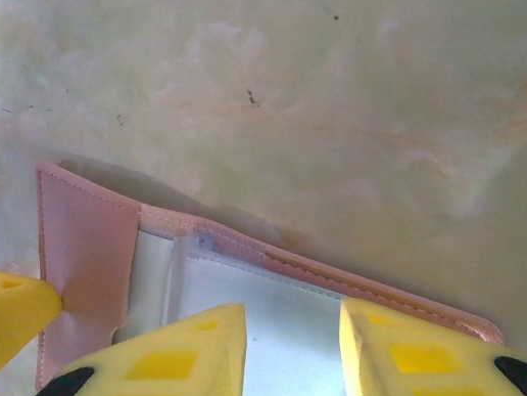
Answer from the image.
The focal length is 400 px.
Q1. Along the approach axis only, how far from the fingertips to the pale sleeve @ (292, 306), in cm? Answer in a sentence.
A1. That'd be 1.3 cm.

